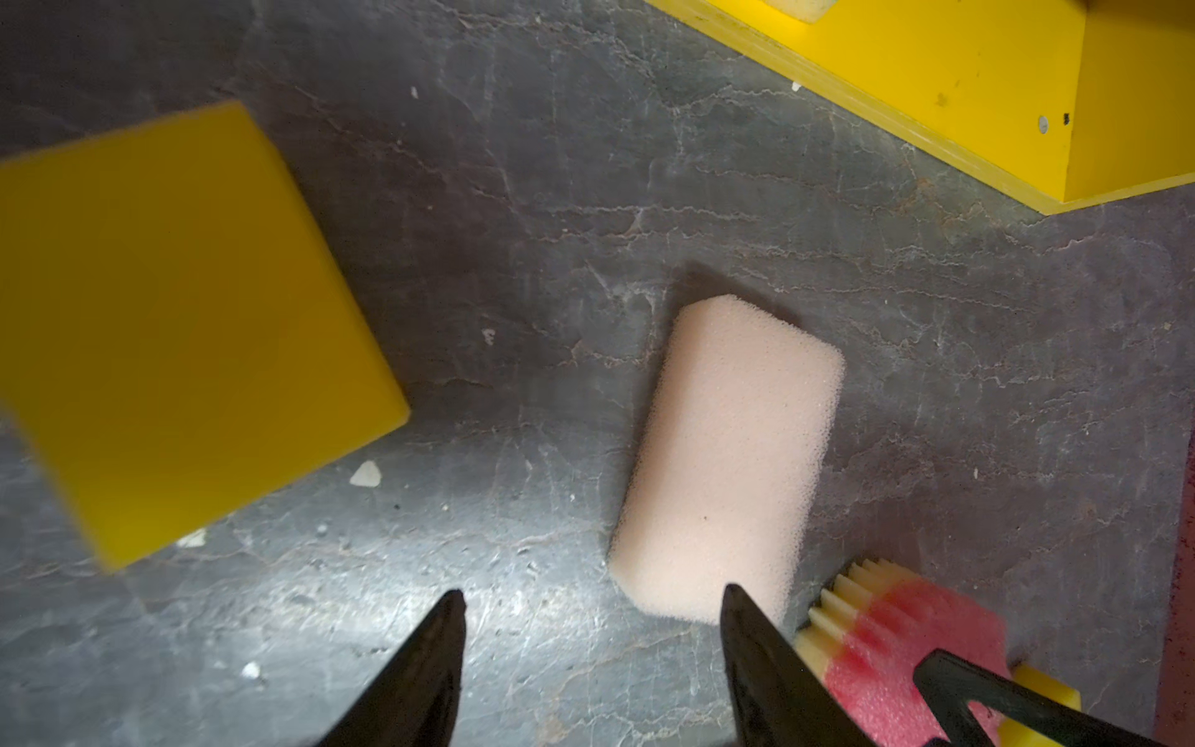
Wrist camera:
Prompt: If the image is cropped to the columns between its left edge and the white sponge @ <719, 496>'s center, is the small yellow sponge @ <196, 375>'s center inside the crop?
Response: Yes.

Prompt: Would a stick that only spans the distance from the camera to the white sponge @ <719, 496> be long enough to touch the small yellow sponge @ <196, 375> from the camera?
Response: Yes.

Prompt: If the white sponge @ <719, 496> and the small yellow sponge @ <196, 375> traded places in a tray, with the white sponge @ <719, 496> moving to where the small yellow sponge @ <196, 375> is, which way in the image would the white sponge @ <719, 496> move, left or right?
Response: Left.

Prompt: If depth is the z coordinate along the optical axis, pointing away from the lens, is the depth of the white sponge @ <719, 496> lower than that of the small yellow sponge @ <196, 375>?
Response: No.

